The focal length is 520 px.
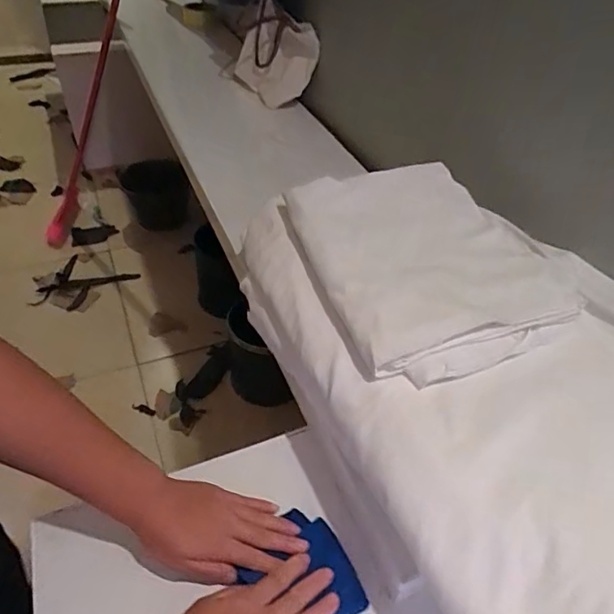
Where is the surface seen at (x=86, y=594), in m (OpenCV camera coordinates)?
(-0.200, 0.261, 0.470)

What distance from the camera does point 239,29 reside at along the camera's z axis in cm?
135.8

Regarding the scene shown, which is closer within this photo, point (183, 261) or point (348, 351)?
point (348, 351)

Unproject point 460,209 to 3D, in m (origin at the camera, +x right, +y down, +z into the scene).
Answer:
(0.184, -0.117, 0.619)

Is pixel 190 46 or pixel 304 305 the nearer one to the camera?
pixel 304 305

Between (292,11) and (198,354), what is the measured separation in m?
0.917

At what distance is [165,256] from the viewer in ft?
5.843

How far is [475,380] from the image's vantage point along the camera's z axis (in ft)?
1.550

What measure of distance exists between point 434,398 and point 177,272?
1385 mm

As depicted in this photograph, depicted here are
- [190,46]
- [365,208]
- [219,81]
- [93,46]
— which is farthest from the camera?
[93,46]

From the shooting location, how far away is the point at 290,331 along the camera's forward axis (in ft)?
1.715

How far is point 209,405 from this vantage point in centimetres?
139.5

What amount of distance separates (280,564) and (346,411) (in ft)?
0.503

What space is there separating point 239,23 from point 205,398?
97.8 centimetres

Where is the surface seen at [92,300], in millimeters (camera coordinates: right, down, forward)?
(-678, -22, 1642)

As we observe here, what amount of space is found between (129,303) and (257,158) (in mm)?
728

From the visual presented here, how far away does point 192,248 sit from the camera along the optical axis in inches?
68.17

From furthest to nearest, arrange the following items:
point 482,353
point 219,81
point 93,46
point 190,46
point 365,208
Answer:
point 93,46 → point 190,46 → point 219,81 → point 365,208 → point 482,353

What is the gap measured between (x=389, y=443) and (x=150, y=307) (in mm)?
1336

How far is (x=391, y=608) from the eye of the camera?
1.548ft

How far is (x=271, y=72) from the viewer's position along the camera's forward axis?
3.611 feet

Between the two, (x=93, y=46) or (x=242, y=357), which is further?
(x=93, y=46)

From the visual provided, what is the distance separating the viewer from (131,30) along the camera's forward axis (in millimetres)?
1477
